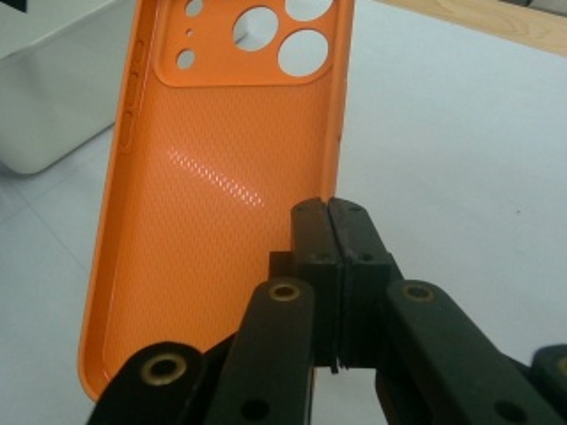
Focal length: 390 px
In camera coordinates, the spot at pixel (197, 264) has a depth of 4.4 inches.
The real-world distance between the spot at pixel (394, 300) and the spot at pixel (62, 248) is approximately 11.1 inches.
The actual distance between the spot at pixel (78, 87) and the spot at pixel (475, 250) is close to 12.4 inches.
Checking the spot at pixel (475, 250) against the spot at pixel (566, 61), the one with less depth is the spot at pixel (475, 250).
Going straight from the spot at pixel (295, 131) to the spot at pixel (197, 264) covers 1.9 inches.
